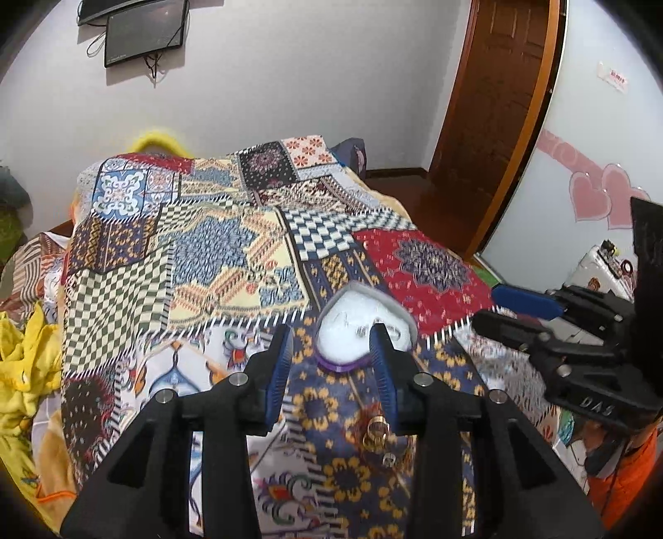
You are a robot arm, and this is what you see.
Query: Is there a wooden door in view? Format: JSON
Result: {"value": true}
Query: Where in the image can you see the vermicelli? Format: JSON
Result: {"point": null}
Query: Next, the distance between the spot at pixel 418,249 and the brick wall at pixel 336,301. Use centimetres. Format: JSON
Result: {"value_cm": null}
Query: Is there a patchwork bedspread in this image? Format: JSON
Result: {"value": true}
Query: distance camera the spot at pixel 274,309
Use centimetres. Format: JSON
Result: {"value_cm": 27.8}
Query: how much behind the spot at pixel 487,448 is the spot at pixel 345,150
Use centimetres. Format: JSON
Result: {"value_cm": 134.0}
